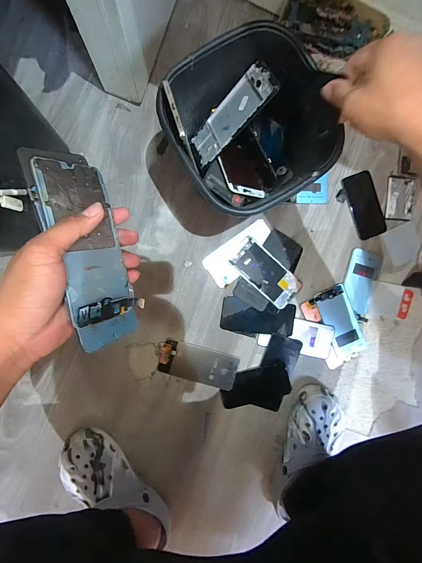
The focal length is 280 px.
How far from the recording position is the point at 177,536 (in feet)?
1.829

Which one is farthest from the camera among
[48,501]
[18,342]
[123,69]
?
[48,501]

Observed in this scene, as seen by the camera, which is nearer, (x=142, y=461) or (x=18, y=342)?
(x=18, y=342)

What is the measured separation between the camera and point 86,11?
0.363 metres

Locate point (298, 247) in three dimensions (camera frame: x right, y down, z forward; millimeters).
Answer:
(184, -70, 579)

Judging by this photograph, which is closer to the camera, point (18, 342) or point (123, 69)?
point (18, 342)

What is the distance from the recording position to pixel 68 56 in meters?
0.527

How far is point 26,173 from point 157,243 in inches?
12.94

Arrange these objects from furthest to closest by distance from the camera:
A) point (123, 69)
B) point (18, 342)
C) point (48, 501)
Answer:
point (48, 501), point (123, 69), point (18, 342)

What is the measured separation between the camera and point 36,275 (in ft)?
0.675

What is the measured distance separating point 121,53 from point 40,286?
0.406 m

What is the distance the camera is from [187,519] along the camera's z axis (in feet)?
1.853

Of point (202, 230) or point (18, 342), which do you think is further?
point (202, 230)

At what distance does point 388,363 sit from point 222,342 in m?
0.377

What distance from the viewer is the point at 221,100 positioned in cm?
42.9

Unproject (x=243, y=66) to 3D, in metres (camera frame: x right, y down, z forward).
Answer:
(0.047, -0.311, 0.400)

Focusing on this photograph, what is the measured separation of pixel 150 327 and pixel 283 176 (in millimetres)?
375

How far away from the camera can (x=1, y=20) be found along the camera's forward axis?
517mm

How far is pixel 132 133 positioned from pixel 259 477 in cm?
75.7

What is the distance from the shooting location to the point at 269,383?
56.7 centimetres

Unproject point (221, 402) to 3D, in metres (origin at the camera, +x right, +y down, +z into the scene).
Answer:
(0.021, 0.252, 0.575)

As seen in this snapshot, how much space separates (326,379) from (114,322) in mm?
496

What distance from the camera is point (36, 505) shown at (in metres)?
0.529
